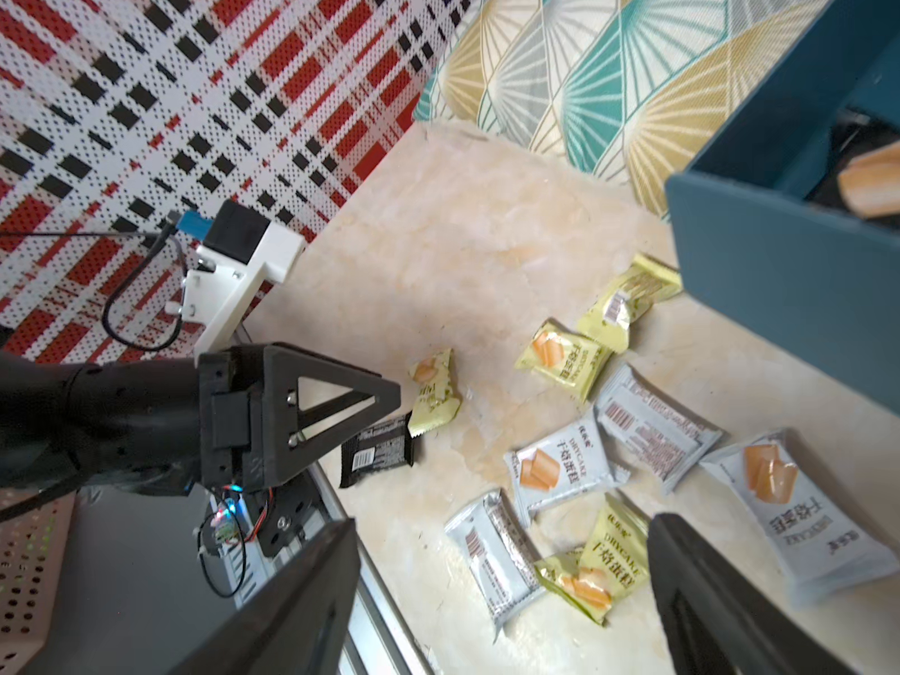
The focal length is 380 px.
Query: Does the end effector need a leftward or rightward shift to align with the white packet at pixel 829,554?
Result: right
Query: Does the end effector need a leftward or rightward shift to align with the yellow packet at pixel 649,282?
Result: right
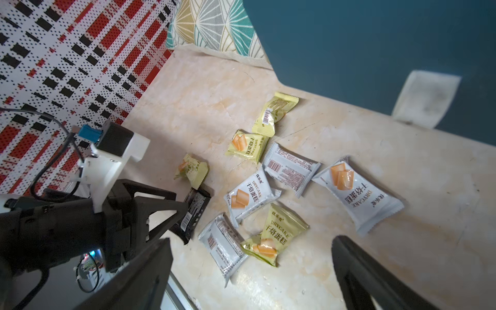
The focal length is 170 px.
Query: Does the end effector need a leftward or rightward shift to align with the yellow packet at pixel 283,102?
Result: right
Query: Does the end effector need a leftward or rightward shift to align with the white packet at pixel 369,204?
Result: right
